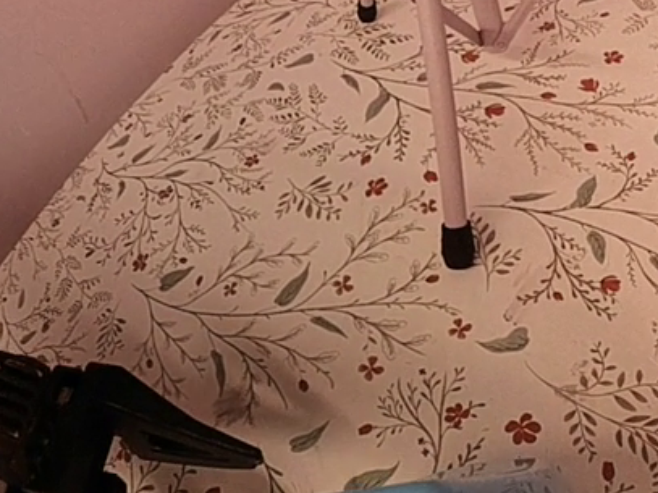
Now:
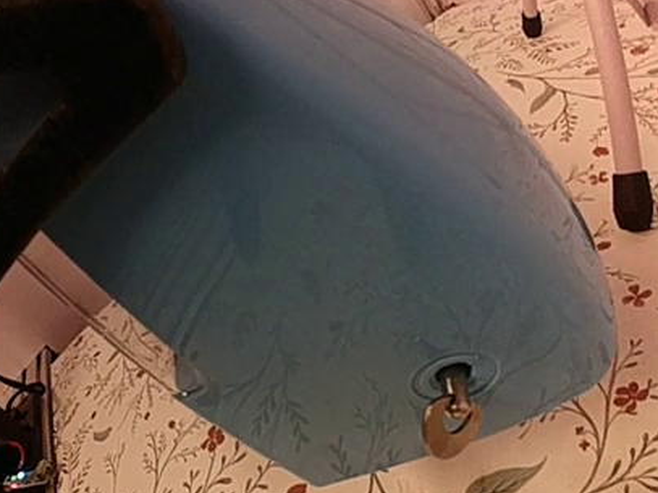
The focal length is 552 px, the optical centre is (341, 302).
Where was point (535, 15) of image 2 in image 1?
[371, 3]
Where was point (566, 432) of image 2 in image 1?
[411, 442]
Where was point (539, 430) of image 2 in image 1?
[391, 441]
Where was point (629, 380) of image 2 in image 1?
[455, 401]
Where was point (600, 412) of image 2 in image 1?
[435, 427]
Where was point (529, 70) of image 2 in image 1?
[363, 65]
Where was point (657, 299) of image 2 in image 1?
[475, 333]
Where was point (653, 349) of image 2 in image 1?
[473, 376]
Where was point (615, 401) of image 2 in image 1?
[445, 418]
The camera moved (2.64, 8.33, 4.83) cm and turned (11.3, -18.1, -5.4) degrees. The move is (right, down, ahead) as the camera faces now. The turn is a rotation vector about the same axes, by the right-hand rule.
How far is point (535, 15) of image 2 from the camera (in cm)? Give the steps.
In image 1: (371, 3)
Lens distortion: too large to triangulate
Depth ≈ 43.4 cm
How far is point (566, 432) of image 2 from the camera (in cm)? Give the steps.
In image 1: (411, 442)
Lens distortion: too large to triangulate
Depth ≈ 18.7 cm
